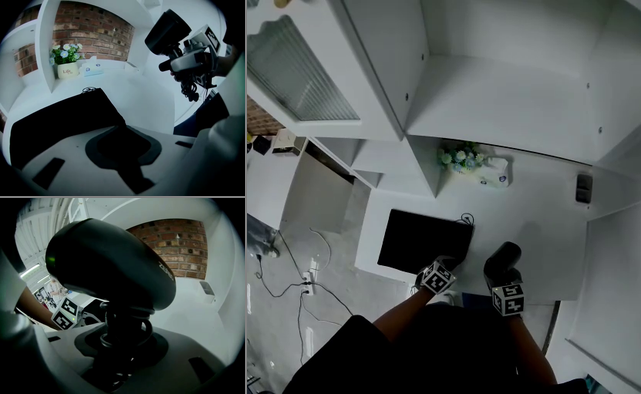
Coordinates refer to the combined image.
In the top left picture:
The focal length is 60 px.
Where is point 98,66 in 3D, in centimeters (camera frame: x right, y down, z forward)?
(-14.5, -19.1, 31.8)

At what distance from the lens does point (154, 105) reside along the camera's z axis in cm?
21.8

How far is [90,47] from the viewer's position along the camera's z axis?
0.352m

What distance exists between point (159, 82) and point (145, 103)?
1.393ft

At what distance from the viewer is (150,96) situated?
0.893ft

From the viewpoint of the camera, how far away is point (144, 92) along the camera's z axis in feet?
0.944

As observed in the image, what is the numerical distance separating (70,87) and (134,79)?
38.1cm

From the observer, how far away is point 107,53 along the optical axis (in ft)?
1.562

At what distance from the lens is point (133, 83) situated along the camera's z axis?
0.338 meters

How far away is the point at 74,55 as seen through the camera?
207mm

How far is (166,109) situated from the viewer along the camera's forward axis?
0.214m

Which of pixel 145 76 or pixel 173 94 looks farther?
pixel 145 76

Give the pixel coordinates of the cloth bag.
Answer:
[58, 119]

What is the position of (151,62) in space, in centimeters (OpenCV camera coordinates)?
(28.4, -33.8, 47.7)

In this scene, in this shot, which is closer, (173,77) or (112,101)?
(112,101)

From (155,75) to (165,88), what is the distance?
0.547 ft

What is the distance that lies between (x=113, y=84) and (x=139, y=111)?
173mm

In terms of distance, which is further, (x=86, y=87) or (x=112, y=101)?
(x=86, y=87)
